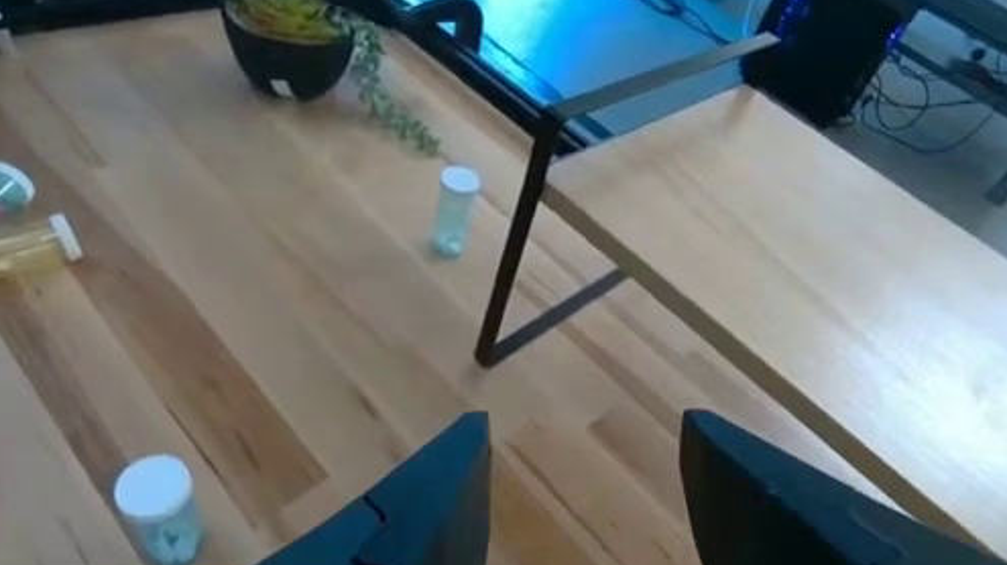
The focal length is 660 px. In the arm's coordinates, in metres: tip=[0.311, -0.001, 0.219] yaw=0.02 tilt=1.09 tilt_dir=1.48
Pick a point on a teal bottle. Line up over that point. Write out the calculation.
Teal bottle: at (155, 511)
Spot straight below the gripper: below the picture
Error right in the picture ≈ -0.125 m
Error up in the picture ≈ 0.054 m
Picture right, in the arm's axes = (cos(yaw), sin(yaw)) = (cos(0.02), sin(0.02)) = (1.000, 0.020)
Picture up, in the arm's axes = (-sin(yaw), cos(yaw)) = (-0.020, 1.000)
Move = error right · picture right + error up · picture up = -0.125 · (1.000, 0.020) + 0.054 · (-0.020, 1.000) = (-0.126, 0.051) m
Target = tip + move = (0.311, -0.001) + (-0.126, 0.051) = (0.185, 0.050) m
Distance to move = √((-0.126)² + 0.051²) = 0.136 m
Lined up before moving (within 0.02 m)? 0.136 ≥ 0.02, so no
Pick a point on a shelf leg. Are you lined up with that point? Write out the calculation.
Shelf leg: at (517, 246)
Spot straight below the gripper: below the picture
Error right in the picture ≈ 0.008 m
Error up in the picture ≈ 0.193 m
Picture right, in the arm's axes = (cos(yaw), sin(yaw)) = (cos(0.02), sin(0.02)) = (1.000, 0.020)
Picture up, in the arm's axes = (-sin(yaw), cos(yaw)) = (-0.020, 1.000)
Move = error right · picture right + error up · picture up = 0.008 · (1.000, 0.020) + 0.193 · (-0.020, 1.000) = (0.004, 0.193) m
Target = tip + move = (0.311, -0.001) + (0.004, 0.193) = (0.315, 0.192) m
Distance to move = √(0.004² + 0.193²) = 0.193 m
Lined up (within 0.02 m)? 0.193 ≥ 0.02, so no
